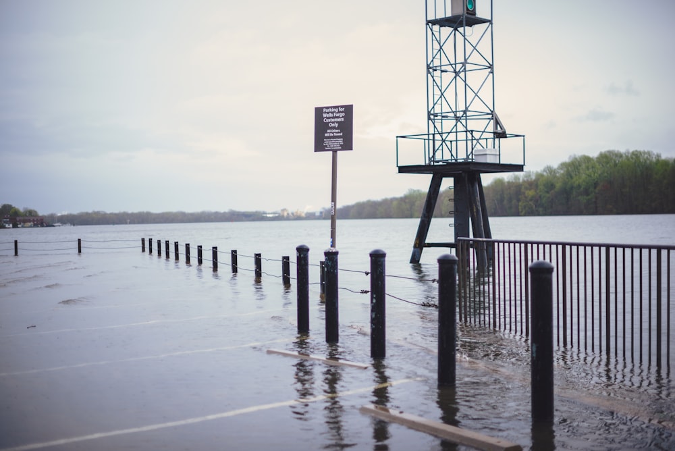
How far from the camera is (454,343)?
6.57m

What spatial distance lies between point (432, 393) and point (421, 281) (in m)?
15.7

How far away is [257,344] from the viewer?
9273 millimetres

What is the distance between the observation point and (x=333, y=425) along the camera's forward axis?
5398 mm

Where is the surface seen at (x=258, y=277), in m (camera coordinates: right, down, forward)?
(-2.55, 1.66, 20.94)

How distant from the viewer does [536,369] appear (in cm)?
548

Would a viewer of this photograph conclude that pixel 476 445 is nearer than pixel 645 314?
Yes

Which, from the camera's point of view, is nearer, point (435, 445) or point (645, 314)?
point (435, 445)

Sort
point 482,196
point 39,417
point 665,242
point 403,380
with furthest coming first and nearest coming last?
point 665,242, point 482,196, point 403,380, point 39,417

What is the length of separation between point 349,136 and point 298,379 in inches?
255

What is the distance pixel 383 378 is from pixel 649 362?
11.3 feet

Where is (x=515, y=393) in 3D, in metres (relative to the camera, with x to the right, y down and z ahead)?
(1.73, 1.64, 6.34)

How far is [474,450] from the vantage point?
15.5 feet

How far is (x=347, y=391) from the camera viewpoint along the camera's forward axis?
6.43 metres

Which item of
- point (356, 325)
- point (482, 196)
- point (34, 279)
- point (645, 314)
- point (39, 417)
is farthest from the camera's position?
point (482, 196)

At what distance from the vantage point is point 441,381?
661cm

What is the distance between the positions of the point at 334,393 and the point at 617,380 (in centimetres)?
317

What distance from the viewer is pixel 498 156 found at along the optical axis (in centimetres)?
2397

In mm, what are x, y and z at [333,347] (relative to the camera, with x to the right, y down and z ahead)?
(-50, 1641, 8781)

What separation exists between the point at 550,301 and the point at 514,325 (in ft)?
21.4

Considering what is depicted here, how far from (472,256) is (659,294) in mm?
3035

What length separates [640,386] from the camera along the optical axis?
6895 millimetres

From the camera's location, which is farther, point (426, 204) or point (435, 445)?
point (426, 204)
